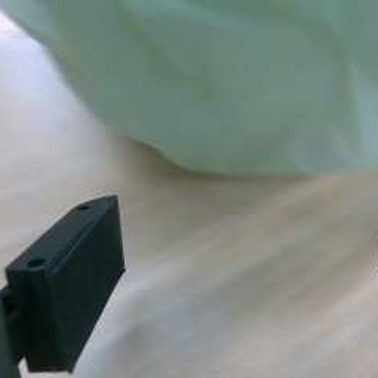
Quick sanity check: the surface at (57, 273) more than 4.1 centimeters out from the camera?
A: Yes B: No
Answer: A
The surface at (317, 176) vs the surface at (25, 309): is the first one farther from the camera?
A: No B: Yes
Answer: B
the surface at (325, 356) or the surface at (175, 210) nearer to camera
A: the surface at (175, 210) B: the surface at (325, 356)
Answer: B
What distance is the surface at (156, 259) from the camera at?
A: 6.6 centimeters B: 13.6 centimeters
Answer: B
